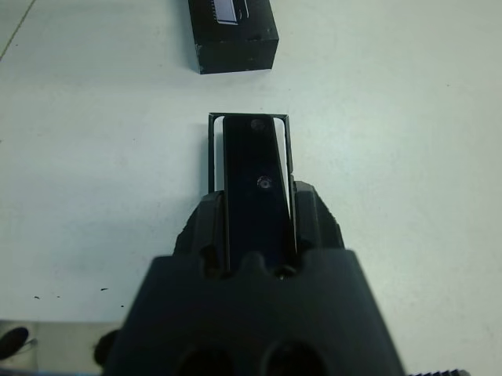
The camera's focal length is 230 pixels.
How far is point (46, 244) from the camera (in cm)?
13.3
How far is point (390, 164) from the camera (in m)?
0.168
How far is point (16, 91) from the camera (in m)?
0.149
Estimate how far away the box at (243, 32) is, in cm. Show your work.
Real span ≈ 5.2 cm
Endpoints: (194, 37), (276, 30)
Span in the image = sqrt((276 - 194)^2 + (37 - 30)^2) = 82 px
Distance from the camera = focal length * real span / span in the image = 230 * 5.2 / 82 = 14.6 cm
